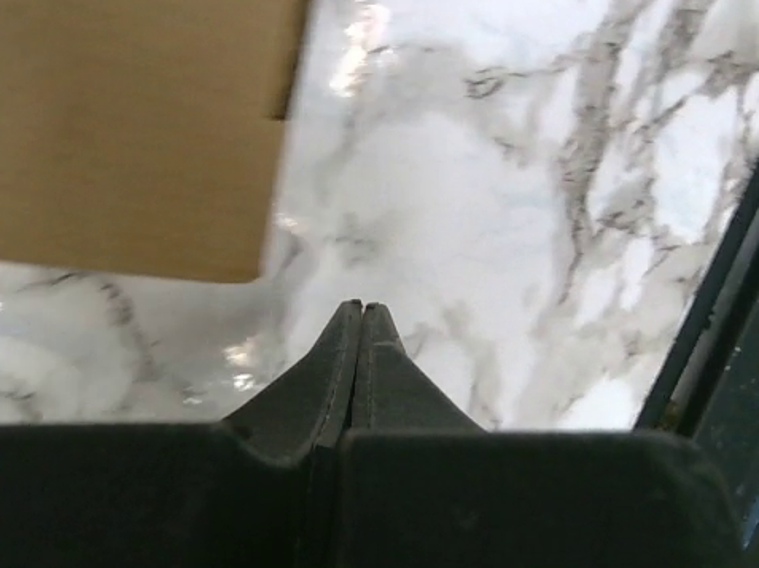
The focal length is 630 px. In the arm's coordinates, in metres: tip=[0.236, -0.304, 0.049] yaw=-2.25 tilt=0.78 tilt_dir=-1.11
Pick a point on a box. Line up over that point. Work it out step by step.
Box: pixel (38, 73)
Spot straight below the gripper: (324, 285)
Gap right in the picture ≈ -0.062 m
Gap up in the picture ≈ 0.055 m
Picture right, in the arm's axes = (cos(yaw), sin(yaw)) = (cos(-2.25), sin(-2.25)) = (-0.628, -0.778)
Picture up, in the arm's axes = (-sin(yaw), cos(yaw)) = (0.778, -0.628)
Move = gap right · picture right + gap up · picture up = -0.062 · (-0.628, -0.778) + 0.055 · (0.778, -0.628) = (0.082, 0.014) m
New position = tip + move = (0.236, -0.304) + (0.082, 0.014) = (0.318, -0.290) m
Length of the move = √(0.082² + 0.014²) = 0.083 m
Already lined up (within 0.02 m)? 0.083 ≥ 0.02, so no
